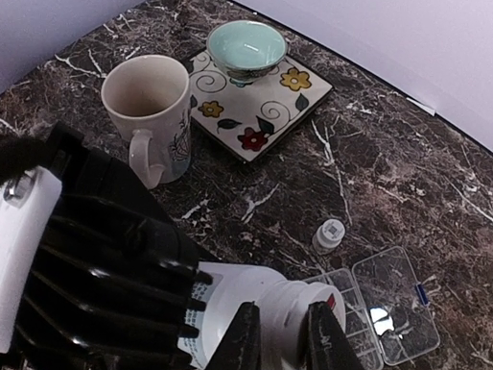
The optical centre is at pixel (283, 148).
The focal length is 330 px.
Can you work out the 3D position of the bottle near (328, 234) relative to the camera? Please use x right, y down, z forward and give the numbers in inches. (1.9, 3.6, 13.3)
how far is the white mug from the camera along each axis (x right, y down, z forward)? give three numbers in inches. (-6.0, -2.5, 13.4)
